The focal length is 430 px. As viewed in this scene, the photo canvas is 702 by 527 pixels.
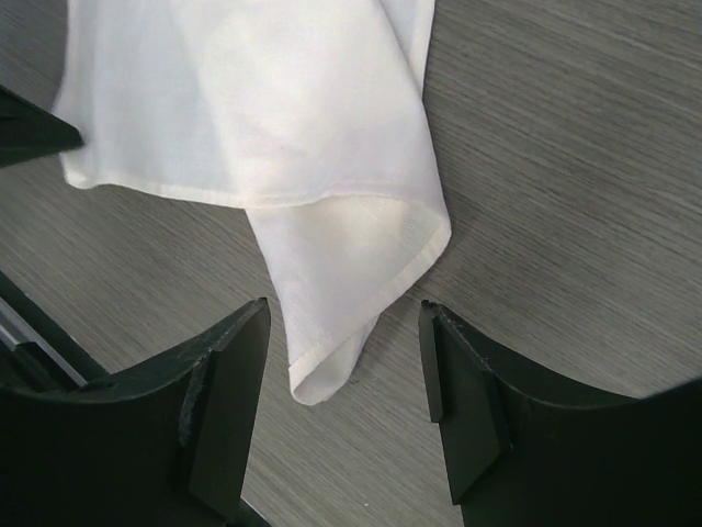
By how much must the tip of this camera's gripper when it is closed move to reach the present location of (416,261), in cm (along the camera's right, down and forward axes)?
(3.7, -1.9, 8.0)

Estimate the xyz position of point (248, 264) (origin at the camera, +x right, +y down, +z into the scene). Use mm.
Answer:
(-65, 1, 267)

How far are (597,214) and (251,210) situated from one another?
0.612ft

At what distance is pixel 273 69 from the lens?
25.3cm

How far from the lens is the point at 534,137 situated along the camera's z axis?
0.679 feet

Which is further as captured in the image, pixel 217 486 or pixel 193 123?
pixel 193 123

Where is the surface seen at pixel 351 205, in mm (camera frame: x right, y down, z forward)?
(-1, -32, 240)

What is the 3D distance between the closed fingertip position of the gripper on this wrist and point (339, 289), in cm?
8.4

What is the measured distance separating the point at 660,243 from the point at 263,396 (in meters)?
0.229

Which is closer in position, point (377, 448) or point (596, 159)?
point (596, 159)

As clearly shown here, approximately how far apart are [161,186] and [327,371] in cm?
17.0

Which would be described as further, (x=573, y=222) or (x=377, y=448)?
(x=377, y=448)

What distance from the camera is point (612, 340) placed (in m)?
0.200

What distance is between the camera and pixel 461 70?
0.712ft

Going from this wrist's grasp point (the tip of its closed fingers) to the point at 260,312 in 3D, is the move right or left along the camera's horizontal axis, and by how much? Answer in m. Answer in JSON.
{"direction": "left", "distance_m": 0.026}

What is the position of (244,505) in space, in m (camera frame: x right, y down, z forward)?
(-0.071, 0.158, 0.278)

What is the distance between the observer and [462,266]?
0.728ft

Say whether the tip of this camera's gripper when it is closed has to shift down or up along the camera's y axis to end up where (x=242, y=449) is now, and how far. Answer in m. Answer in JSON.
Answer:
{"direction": "down", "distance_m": 0.034}

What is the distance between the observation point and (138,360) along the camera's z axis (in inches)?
11.91

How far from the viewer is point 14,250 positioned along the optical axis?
0.342m

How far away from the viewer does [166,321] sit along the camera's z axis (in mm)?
292

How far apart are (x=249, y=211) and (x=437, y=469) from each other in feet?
0.598

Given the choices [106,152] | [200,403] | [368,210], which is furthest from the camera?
[106,152]

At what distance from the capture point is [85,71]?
30.6 centimetres

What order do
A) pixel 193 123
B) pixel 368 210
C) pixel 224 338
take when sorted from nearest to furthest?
pixel 224 338 → pixel 368 210 → pixel 193 123

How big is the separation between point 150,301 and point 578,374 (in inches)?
10.47

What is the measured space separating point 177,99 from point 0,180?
186mm
